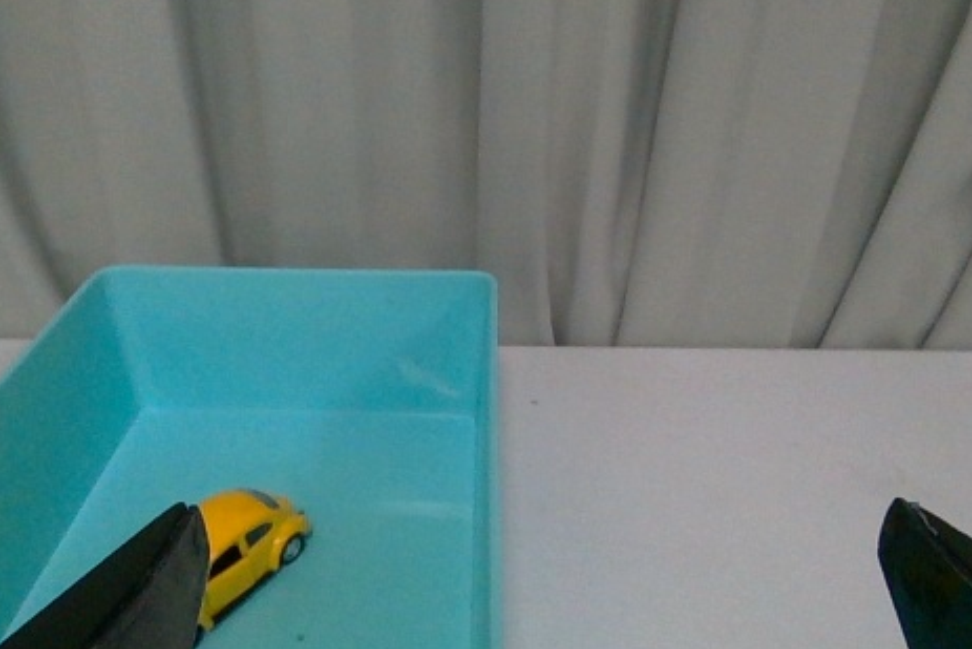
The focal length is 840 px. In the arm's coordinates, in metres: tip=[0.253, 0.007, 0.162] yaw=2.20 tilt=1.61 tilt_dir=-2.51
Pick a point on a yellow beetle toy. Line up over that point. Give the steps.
Yellow beetle toy: at (242, 545)
Spot straight below the gripper: below the image
Error right in the image ≈ -0.100 m
Error up in the image ≈ 0.209 m
Image right, in the arm's axes = (cos(yaw), sin(yaw)) = (cos(2.20), sin(2.20)) = (-0.589, 0.808)
Image up, in the arm's axes = (-sin(yaw), cos(yaw)) = (-0.808, -0.589)
Move = error right * image right + error up * image up = -0.100 * (-0.589, 0.808) + 0.209 * (-0.808, -0.589) = (-0.110, -0.204) m
Goal = tip + move = (0.253, 0.007) + (-0.110, -0.204) = (0.143, -0.197) m
Length of the move = sqrt((-0.110)^2 + (-0.204)^2) = 0.232 m
Lined up before moving (within 0.02 m)? 0.232 >= 0.02, so no
